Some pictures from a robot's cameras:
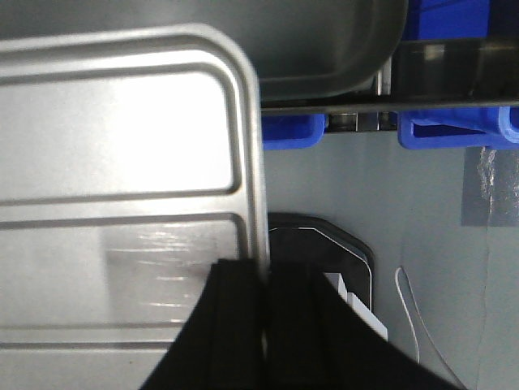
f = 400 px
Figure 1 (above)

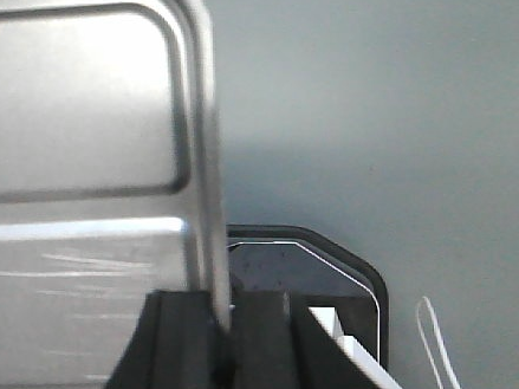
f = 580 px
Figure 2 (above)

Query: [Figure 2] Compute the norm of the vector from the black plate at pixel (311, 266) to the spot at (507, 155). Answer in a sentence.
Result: I get 402 millimeters.
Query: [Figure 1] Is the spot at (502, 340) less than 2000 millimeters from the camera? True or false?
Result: true
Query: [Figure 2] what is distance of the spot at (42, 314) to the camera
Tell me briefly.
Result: Estimated at 123 millimeters.
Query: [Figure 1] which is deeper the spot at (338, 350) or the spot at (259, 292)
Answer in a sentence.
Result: The spot at (259, 292) is farther.
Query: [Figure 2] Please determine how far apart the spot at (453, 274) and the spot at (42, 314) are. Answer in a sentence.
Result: They're about 950 millimeters apart.
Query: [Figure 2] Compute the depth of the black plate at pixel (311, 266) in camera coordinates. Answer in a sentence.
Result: Its depth is about 831 millimeters.
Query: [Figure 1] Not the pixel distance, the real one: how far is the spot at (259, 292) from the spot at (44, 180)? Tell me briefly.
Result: Around 75 millimeters.
